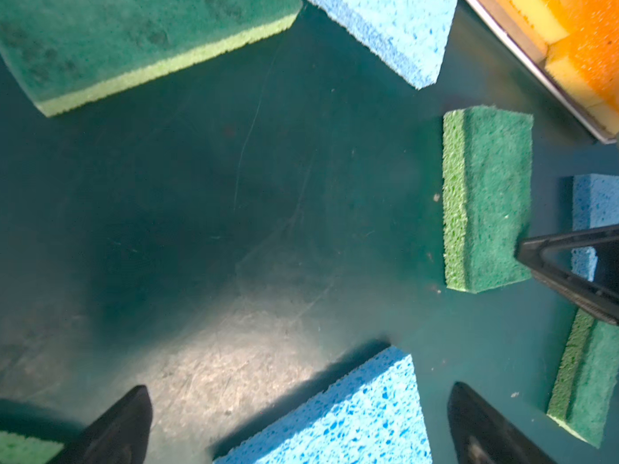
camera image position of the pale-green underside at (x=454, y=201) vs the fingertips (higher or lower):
higher
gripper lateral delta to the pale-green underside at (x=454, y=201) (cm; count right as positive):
10.3
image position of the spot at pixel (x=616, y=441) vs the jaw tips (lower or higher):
lower
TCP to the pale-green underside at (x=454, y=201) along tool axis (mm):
119
